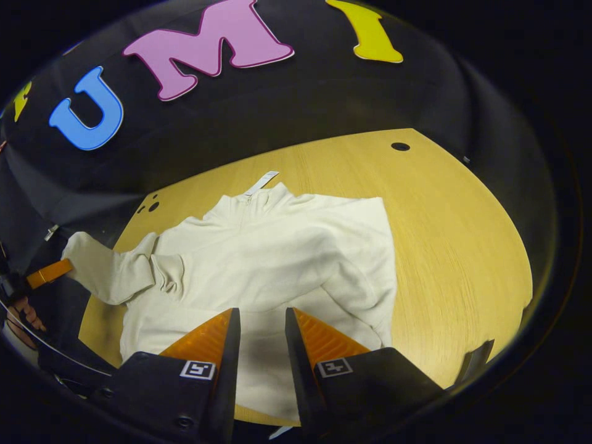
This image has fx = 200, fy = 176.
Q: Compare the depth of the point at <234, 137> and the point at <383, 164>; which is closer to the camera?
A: The point at <383, 164>.
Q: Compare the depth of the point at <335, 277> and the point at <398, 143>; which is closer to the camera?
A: The point at <335, 277>.
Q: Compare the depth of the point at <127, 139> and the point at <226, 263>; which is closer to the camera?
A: The point at <226, 263>.
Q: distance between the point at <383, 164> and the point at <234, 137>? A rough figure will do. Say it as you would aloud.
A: Four hundred forty-nine millimetres.
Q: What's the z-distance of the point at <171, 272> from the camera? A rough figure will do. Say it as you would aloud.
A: Three hundred fourteen millimetres.
